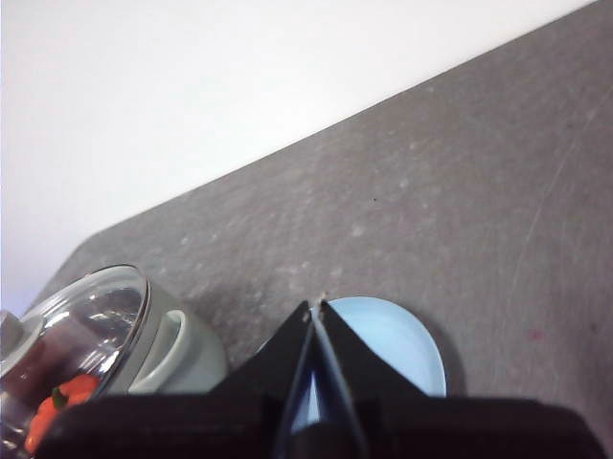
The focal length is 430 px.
<question>how far forward along the tool axis is the lid relative to the finger tips
Answer in meters.</question>
<answer>0.270 meters</answer>
<question>For alignment with the lid, would you move the gripper left or right?</question>
<answer>Left</answer>
